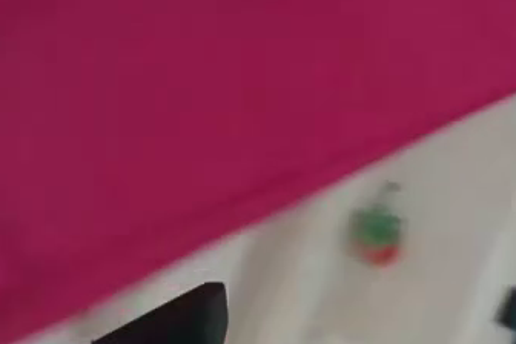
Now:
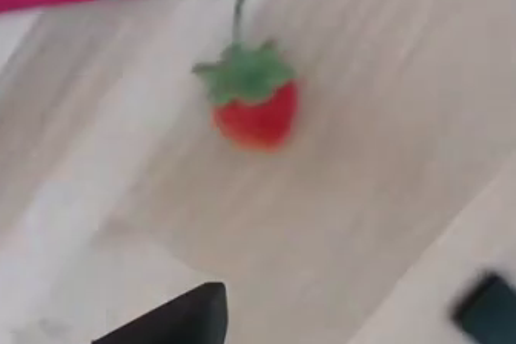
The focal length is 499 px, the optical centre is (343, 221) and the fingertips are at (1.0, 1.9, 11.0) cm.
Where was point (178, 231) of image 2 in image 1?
[348, 325]
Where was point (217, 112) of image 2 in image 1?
[359, 252]
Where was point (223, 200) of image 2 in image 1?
[369, 299]
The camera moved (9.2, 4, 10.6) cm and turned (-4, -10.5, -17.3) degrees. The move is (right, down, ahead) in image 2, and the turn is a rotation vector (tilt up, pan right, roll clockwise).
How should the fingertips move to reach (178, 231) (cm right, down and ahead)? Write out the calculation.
Same point in image 1: (348, 325)
Lens distortion: small
Without the rotation = (348, 325) rotated by (4, 10.5, 17.3) degrees = (412, 301)
Disparity in x = 412 − 178 = 234 px
Pixels from centre = 412 − 343 = 69 px
Depth = (focal length × move right − pixels from centre × move ahead) / disparity = (499 × 9.2 − 69 × 10.6) / 234 = (4590.8 − 731.4) / 234 = 3859.4 / 234 = 16.5 cm
Right of the camera = (x − centre x) × depth / focal length = (178 − 343) × 16.5 / 499 = -5.5 cm
Down from the camera = (y − centre y) × depth / focal length = (231 − 221) × 16.5 / 499 = 0.3 cm
From the fingertips = (right, down, depth) − fingertips = (-5.5, 0.3, 16.5) − (1.0, 1.9, 11.0) = (-6.5, -1.6, 5.5) cm
Between the fingers? no
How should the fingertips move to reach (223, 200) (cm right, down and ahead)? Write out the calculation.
Same point in image 1: (369, 299)
Lens distortion: small
Without the rotation = (369, 299) rotated by (4, 10.5, 17.3) degrees = (441, 284)
Disparity in x = 441 − 223 = 218 px
Pixels from centre = 441 − 343 = 98 px
Depth = (focal length × move right − pixels from centre × move ahead) / disparity = (499 × 9.2 − 98 × 10.6) / 218 = (4590.8 − 1038.8) / 218 = 3552 / 218 = 16.3 cm
Right of the camera = (x − centre x) × depth / focal length = (223 − 343) × 16.3 / 499 = -3.9 cm
Down from the camera = (y − centre y) × depth / focal length = (200 − 221) × 16.3 / 499 = -0.7 cm
From the fingertips = (right, down, depth) − fingertips = (-3.9, -0.7, 16.3) − (1.0, 1.9, 11.0) = (-4.9, -2.6, 5.3) cm
Between the fingers? no
